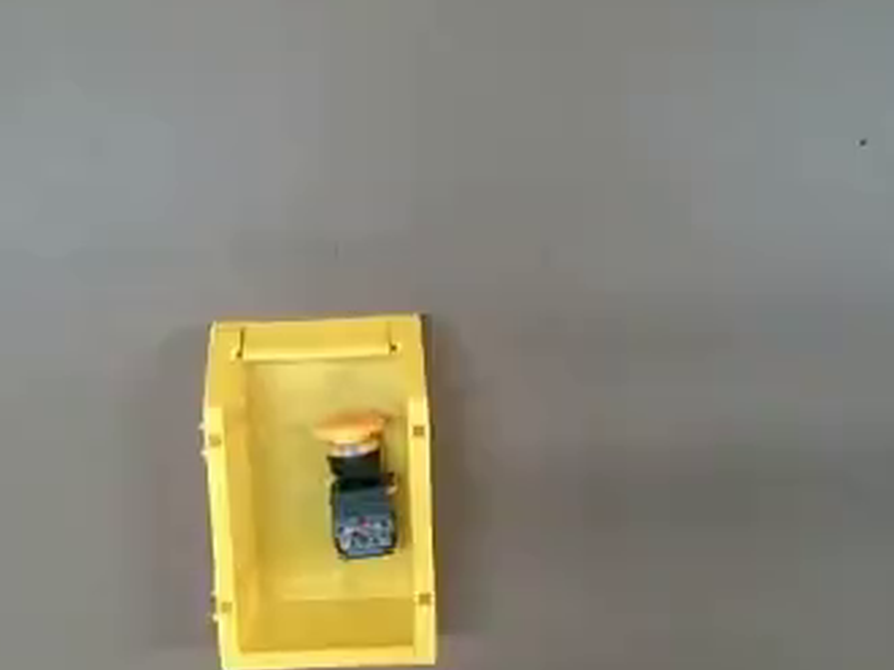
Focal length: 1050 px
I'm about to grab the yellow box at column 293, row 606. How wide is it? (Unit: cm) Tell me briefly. The width of the yellow box at column 293, row 606 is 11.2 cm.
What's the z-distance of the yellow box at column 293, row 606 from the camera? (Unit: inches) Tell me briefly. Along the camera's viewing axis, the yellow box at column 293, row 606 is 24.0 in out.
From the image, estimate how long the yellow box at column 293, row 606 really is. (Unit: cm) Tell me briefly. Tip to tip, the yellow box at column 293, row 606 measures about 18.3 cm.
